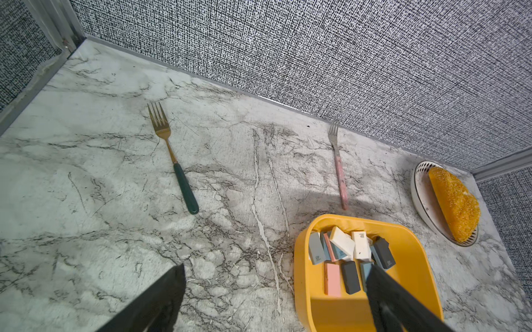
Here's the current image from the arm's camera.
**A person stands opposite the camera, facing it. Is 'reach left from the green-handled fork seen at x=161, y=127' the right advice for getting the dark grey eraser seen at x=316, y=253? Return JSON.**
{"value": "yes"}

**When rendering a z-buffer whose values increase with distance from the camera, which has the larger value, the dark grey eraser or the pink-handled fork seen at x=333, y=130? Return JSON.**
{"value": "the pink-handled fork"}

**To approach the dark grey eraser from the side away from the green-handled fork seen at x=161, y=127, do I come in from the left or right, in the camera view? Return JSON.**
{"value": "right"}

**If the pink-handled fork seen at x=333, y=130 were perfectly sharp in this shot, would any blur on the dark grey eraser come from it being behind the focus or in front of the focus? Return JSON.**
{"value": "in front of the focus"}

**If someone viewed this photo upside down, would the pink-handled fork seen at x=333, y=130 look lower than the dark grey eraser to them? Return JSON.**
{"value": "yes"}

